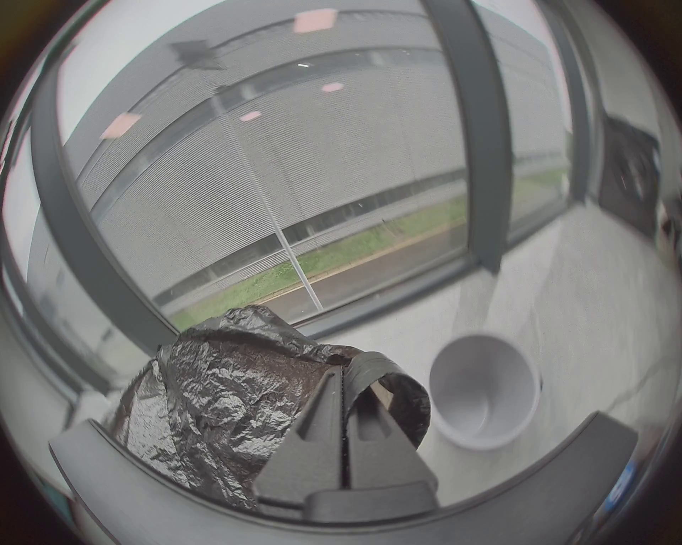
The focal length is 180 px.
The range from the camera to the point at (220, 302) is 644 millimetres.
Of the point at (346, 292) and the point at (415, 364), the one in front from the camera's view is the point at (415, 364).
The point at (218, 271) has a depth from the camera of 585 millimetres.
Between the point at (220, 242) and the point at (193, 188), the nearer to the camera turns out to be the point at (193, 188).
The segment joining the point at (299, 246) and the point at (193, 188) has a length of 386 millimetres.
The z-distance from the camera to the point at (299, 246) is 620 millimetres.
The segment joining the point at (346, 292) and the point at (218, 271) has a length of 503 millimetres.
